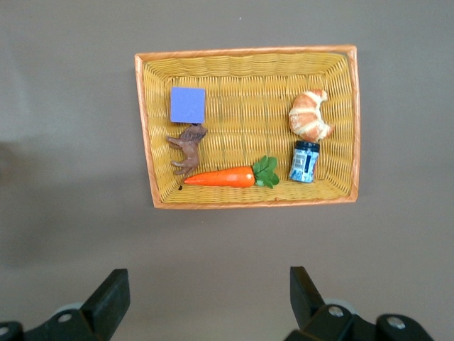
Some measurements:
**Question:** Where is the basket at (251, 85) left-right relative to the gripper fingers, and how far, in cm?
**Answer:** Right by 6.0 cm

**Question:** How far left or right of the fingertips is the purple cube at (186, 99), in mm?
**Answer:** Left by 60 mm

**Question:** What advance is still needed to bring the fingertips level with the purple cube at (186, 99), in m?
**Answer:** Approx. 0.341 m

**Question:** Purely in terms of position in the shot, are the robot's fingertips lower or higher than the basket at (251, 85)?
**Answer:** Lower

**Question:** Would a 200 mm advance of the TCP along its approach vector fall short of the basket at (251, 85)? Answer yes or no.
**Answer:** Yes

